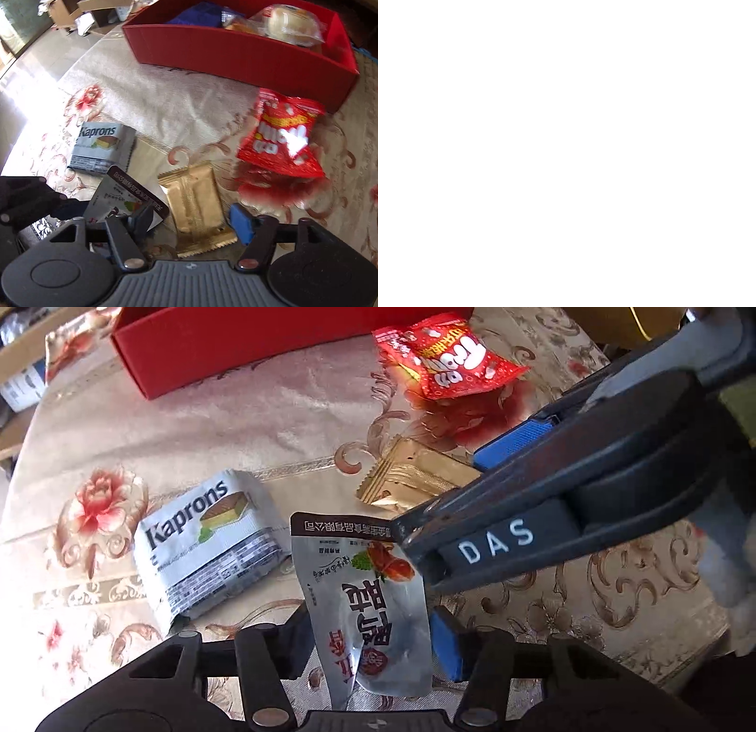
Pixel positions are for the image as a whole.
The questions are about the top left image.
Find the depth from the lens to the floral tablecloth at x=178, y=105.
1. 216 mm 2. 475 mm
1.
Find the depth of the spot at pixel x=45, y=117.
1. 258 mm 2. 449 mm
1.
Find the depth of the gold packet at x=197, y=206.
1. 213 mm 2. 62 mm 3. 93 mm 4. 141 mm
4.
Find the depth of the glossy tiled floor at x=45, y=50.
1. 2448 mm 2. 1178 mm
2.
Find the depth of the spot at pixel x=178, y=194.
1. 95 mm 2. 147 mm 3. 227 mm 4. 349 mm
2.
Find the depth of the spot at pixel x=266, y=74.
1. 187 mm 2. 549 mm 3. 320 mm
1.
